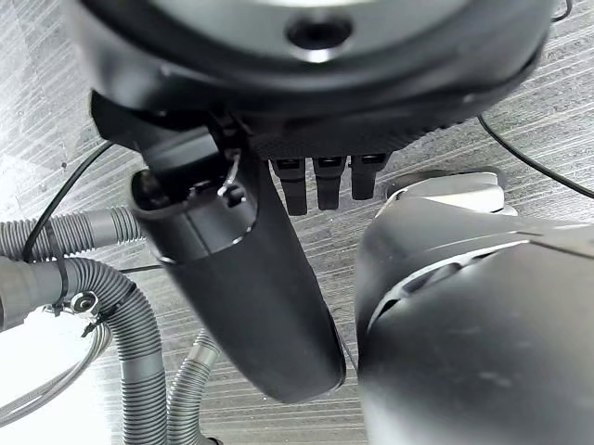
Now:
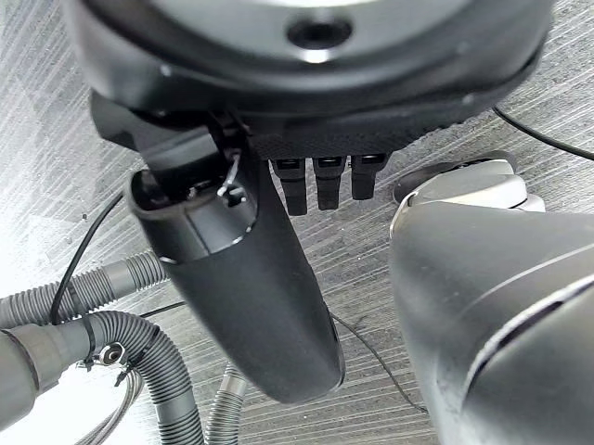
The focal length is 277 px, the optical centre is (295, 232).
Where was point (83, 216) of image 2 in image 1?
[63, 164]
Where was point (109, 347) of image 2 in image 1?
[81, 294]
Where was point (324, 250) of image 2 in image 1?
[309, 238]
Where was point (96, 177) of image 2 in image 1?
[82, 125]
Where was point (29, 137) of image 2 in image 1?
[15, 71]
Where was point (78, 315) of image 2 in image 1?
[52, 257]
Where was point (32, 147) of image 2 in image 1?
[18, 82]
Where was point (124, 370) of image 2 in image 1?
[94, 322]
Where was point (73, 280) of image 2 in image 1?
[52, 220]
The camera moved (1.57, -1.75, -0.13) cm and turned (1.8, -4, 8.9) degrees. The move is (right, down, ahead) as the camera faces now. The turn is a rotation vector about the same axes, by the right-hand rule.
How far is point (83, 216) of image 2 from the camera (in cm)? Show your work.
Same point in image 1: (63, 164)
Lens distortion: small
With the camera's turn undone = (63, 164) rotated by (-1.8, 4, -8.9) degrees = (89, 210)
Parallax in x = 89 - 83 = 6 px, too small to triangulate
Depth by eye: about 86.1 cm
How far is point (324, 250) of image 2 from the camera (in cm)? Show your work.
Same point in image 1: (309, 238)
Lens distortion: small
With the camera's turn undone = (309, 238) rotated by (-1.8, 4, -8.9) degrees = (330, 243)
Parallax in y = 243 - 250 = -7 px, too small to triangulate
Depth by eye: about 65.2 cm
